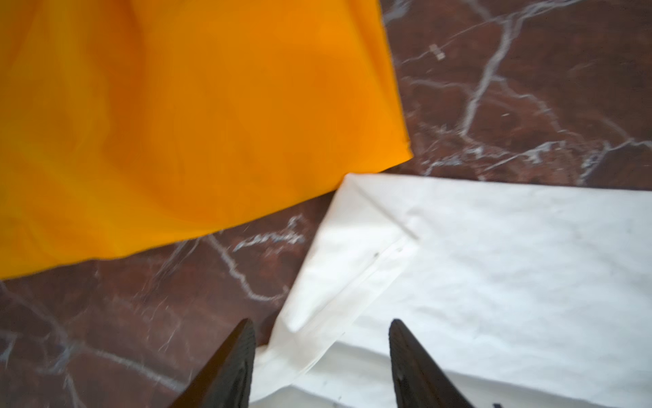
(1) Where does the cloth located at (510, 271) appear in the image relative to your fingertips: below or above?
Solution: above
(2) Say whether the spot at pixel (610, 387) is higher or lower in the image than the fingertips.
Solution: lower
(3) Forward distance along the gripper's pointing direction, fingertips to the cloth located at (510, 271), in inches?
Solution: 2.6 inches
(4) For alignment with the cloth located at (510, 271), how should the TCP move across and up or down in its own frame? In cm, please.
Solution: right: 13.7 centimetres, down: 2.8 centimetres
